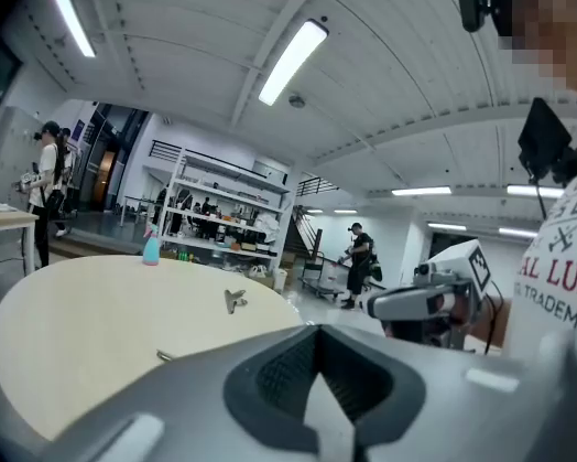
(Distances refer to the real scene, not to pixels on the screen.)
Please determine how far apart the point at [304, 95] and the point at [189, 347] are. 2.59 m
The point at [304, 95] — depth? 1.86 m
Estimate the distance that separates the point at [258, 233] and the point at [454, 307]. 2.94 m
the depth at the point at [346, 187]? 4.15 m
What's the depth of the point at [336, 95] in this frame? 1.71 m
Does the camera see the point at [258, 233] at a greater distance than the point at [454, 307]? Yes or no? Yes
Estimate how far from the lens the point at [404, 207] is. 4.20 m
Is the point at [189, 347] more than 0.74 m from where the picture was taken? Yes or no? No
